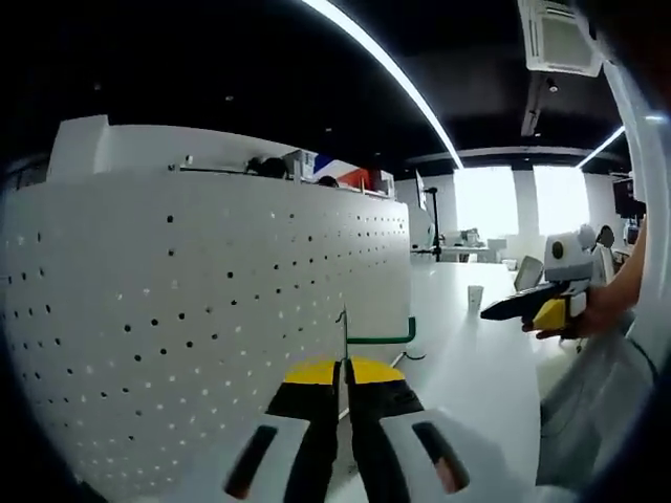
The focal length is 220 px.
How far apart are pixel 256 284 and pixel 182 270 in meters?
0.07

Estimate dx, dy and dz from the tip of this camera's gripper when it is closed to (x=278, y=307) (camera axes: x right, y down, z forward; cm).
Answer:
(-6.1, 0.3, 9.7)

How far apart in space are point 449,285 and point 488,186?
495.0cm

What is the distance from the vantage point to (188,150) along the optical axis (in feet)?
6.51

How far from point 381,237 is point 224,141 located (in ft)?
9.55

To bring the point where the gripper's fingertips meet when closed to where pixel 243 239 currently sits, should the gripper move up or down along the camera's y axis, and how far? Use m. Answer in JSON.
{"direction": "up", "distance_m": 0.066}

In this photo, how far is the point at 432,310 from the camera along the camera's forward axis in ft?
2.61

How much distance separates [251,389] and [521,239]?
6.00 meters

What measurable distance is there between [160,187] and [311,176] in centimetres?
311.9

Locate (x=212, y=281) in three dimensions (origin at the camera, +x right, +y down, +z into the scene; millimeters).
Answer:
(-107, 21, 165)

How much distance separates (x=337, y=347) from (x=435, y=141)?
461.8 centimetres

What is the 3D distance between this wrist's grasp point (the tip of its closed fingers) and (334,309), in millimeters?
172

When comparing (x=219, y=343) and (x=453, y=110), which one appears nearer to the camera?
(x=219, y=343)

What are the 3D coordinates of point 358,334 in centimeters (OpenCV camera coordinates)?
(3.0, 12.7, 34.3)

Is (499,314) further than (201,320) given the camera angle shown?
Yes

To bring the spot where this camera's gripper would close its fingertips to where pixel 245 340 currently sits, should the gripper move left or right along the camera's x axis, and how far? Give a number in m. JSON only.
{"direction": "left", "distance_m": 0.087}

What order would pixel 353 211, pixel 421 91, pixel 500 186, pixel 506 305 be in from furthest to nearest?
pixel 500 186
pixel 421 91
pixel 353 211
pixel 506 305

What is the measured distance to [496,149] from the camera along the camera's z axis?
370.4 cm

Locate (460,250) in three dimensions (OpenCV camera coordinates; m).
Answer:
(1.921, -0.083, 3.137)

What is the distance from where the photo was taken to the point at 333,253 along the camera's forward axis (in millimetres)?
290

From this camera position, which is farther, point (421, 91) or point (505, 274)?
point (421, 91)

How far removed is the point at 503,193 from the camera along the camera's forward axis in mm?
4236

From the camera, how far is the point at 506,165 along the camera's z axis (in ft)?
13.14

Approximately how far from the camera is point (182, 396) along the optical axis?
13.0 cm

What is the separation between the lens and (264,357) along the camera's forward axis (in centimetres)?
20.6

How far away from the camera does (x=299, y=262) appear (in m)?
0.24

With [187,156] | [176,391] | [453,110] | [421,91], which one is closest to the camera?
[176,391]
